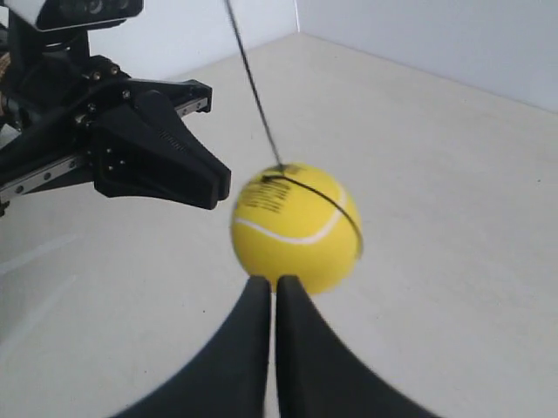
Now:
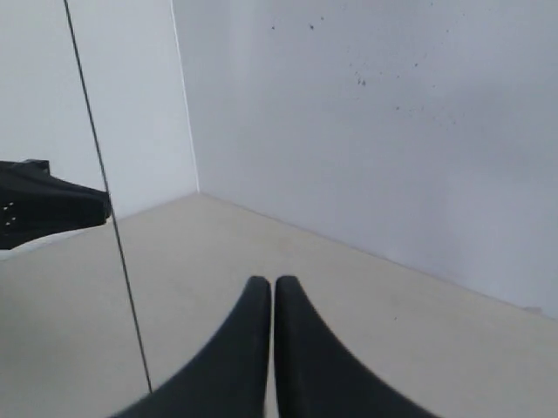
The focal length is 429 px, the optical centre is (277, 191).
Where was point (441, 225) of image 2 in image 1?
out of view
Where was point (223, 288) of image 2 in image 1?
[319, 137]
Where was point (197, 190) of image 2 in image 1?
[297, 29]
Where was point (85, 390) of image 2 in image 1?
[168, 230]
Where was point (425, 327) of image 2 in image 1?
out of view
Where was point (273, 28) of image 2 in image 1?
out of view
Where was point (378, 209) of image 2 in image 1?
[536, 36]
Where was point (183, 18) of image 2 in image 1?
out of view
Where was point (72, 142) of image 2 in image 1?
out of view
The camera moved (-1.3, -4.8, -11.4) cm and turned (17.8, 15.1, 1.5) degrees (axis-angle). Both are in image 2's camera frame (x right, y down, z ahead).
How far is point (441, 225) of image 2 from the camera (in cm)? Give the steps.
Match in image 1: out of view, so can't triangulate
Depth by eye ≈ 71.0 cm
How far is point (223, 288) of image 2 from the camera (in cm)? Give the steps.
Match in image 1: (319, 137)
Lens distortion: small
Without the rotation = (319, 137) rotated by (-17.8, -15.1, -1.5) degrees = (204, 273)
Disparity in x = 204 − 223 = -19 px
Pixels from centre = 204 − 277 = -73 px
Depth = (focal length × move right − pixels from centre × move ahead) / disparity = (429 × (-1.3) − (-73) × (-11.4)) / (-19) = (-557.7 − 832.2) / (-19) = -1389.9 / (-19) = 73.2 cm
